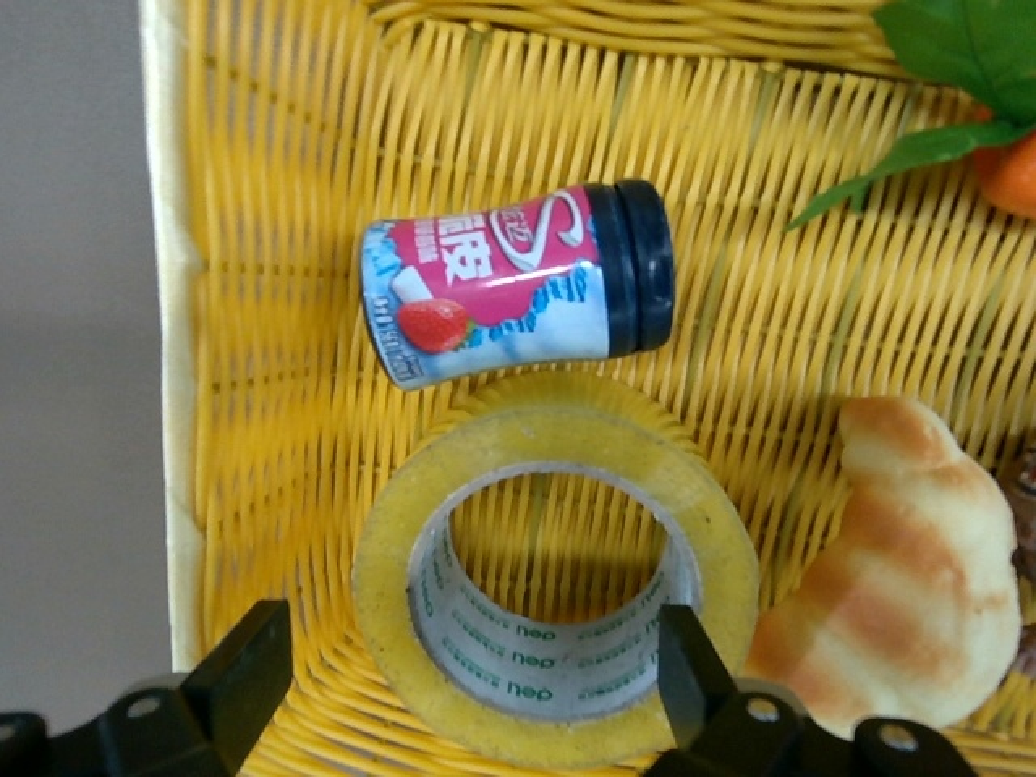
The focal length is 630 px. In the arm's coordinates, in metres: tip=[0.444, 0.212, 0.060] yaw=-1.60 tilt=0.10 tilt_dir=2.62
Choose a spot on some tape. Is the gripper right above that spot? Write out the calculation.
Tape: at (554, 570)
Spot straight below the gripper: (498, 523)
Error right in the picture ≈ 0.021 m
Error up in the picture ≈ -0.018 m
Picture right, in the arm's axes = (cos(yaw), sin(yaw)) = (cos(-1.60), sin(-1.60)) = (-0.029, -1.000)
Picture up, in the arm's axes = (-sin(yaw), cos(yaw)) = (1.000, -0.029)
Move = error right * picture right + error up * picture up = 0.021 * (-0.029, -1.000) + (-0.018) * (1.000, -0.029) = (-0.019, -0.020) m
New position = tip + move = (0.444, 0.212) + (-0.019, -0.020) = (0.425, 0.192) m
Length of the move = sqrt((-0.019)^2 + (-0.020)^2) = 0.028 m
Lined up (within 0.02 m)? 0.028 >= 0.02, so no
